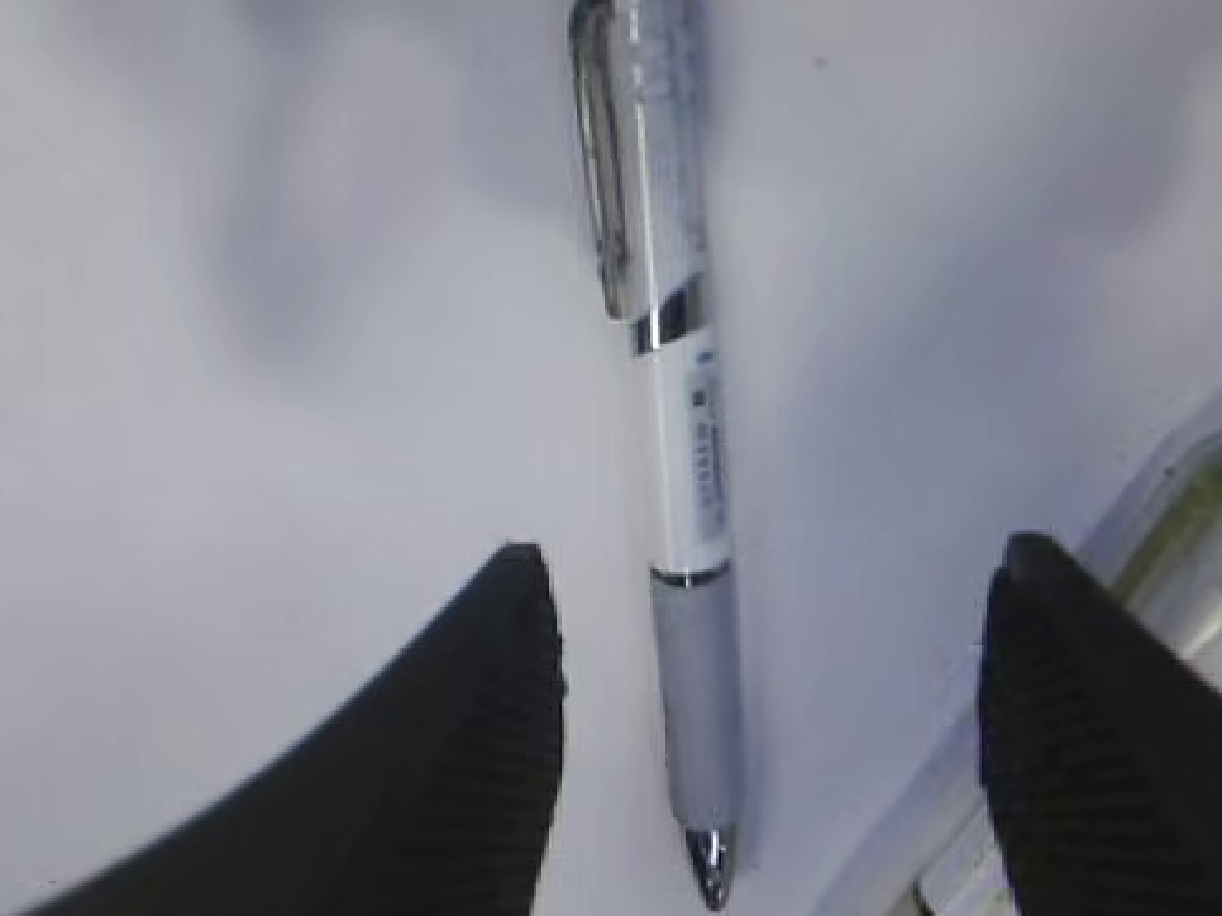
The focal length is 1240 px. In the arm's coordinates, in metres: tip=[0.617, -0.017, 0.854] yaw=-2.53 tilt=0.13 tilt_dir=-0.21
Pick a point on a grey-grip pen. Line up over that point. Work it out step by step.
Grey-grip pen: at (671, 413)
Where the gripper would land: (788, 359)
Error right in the picture ≈ -0.016 m
Error up in the picture ≈ -0.005 m
Picture right, in the arm's axes = (cos(yaw), sin(yaw)) = (cos(-2.53), sin(-2.53)) = (-0.819, -0.574)
Picture up, in the arm's axes = (-sin(yaw), cos(yaw)) = (0.574, -0.819)
Move = error right * picture right + error up * picture up = -0.016 * (-0.819, -0.574) + (-0.005) * (0.574, -0.819) = (0.010, 0.013) m
Target = tip + move = (0.617, -0.017) + (0.010, 0.013) = (0.627, -0.004) m
Length of the move = sqrt(0.010^2 + 0.013^2) = 0.016 m
Lined up before moving (within 0.02 m)? 0.016 < 0.02, so yes
